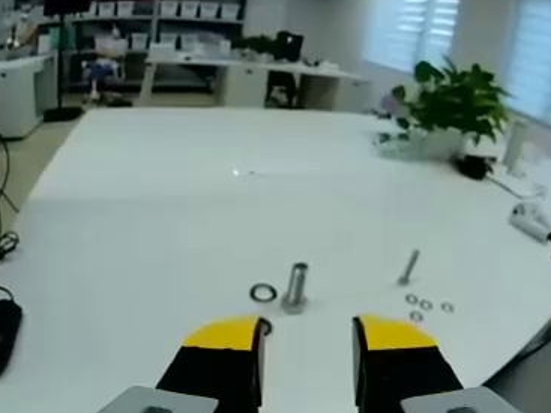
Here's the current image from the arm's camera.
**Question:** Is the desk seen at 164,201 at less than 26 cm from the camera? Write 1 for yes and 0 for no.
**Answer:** 0

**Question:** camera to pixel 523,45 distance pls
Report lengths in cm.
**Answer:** 172.3 cm

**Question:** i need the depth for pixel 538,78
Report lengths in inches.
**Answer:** 65.7 in

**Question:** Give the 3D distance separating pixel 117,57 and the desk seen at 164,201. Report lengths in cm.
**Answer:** 444.5 cm

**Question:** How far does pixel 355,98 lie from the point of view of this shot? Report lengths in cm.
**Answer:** 356.9 cm

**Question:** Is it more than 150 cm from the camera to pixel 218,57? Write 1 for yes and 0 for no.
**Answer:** 1

